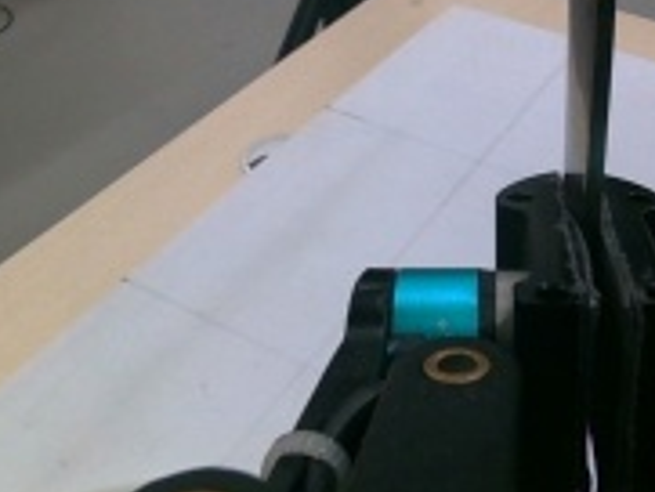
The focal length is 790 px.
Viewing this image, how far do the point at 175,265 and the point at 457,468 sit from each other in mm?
452

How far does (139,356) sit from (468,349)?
39.8 centimetres

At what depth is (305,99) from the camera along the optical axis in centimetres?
63.4

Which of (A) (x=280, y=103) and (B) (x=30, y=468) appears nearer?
(B) (x=30, y=468)

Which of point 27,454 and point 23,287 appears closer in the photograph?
point 27,454

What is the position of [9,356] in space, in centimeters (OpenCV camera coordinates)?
(-16.7, 5.8, 47.2)

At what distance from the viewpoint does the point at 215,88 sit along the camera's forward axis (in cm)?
180.8

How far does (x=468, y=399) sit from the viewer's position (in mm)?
67

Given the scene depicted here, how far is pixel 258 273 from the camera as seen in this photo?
0.489m

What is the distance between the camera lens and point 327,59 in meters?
0.682

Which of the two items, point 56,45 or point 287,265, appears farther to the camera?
point 56,45

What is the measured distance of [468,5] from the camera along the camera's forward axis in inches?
28.88

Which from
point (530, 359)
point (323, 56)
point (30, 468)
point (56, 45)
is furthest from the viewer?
point (56, 45)

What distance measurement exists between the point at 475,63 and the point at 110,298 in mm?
337

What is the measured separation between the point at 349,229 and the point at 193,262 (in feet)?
0.311

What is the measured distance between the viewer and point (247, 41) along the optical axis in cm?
194.2

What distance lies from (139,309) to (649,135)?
1.204 feet

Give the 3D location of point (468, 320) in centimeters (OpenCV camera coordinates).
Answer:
(1.6, 0.8, 8.5)

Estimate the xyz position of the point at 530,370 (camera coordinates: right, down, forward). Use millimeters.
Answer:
(21, 13, 80)

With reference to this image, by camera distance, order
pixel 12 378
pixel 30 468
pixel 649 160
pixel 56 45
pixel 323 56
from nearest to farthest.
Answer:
pixel 30 468 → pixel 12 378 → pixel 649 160 → pixel 323 56 → pixel 56 45

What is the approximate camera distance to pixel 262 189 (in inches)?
21.34

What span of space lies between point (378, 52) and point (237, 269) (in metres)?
0.279

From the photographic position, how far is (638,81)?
60.2 centimetres
